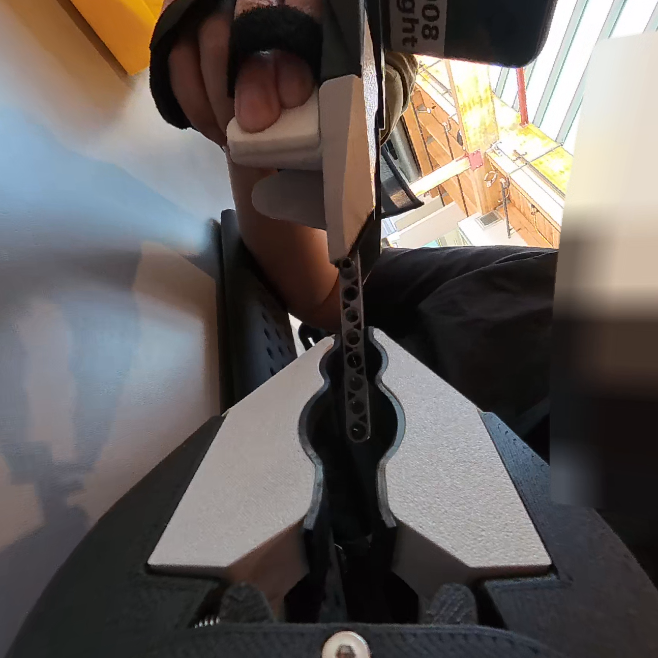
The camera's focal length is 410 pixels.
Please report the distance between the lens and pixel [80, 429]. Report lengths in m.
roughly 0.17m
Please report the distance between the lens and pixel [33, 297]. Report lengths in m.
roughly 0.18m
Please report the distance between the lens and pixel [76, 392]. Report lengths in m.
roughly 0.18m
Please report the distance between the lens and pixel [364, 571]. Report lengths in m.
roughly 0.28m
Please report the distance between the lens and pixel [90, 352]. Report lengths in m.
roughly 0.19m
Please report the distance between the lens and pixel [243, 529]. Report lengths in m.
roughly 0.07m
